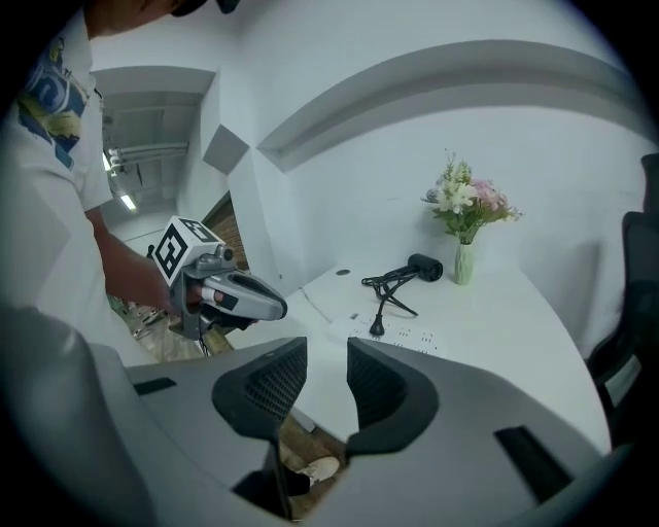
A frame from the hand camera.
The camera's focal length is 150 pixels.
**If I'm looking through this camera, how far away is the strip seen at column 403, row 337? Give it in centimeters. Leave out the unit.**
25.2

